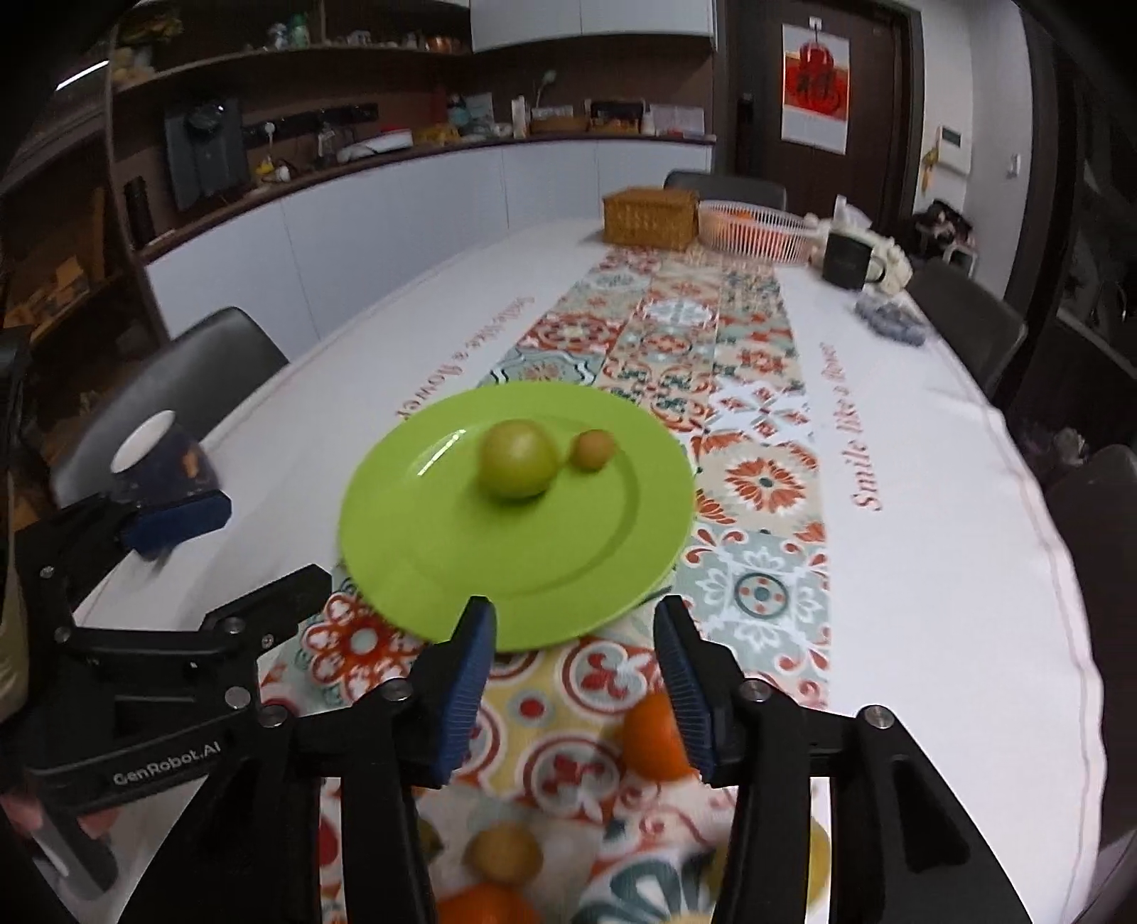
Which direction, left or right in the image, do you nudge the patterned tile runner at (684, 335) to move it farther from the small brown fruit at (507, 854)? Right.
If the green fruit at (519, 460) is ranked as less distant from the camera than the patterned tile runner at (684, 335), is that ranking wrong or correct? Correct.
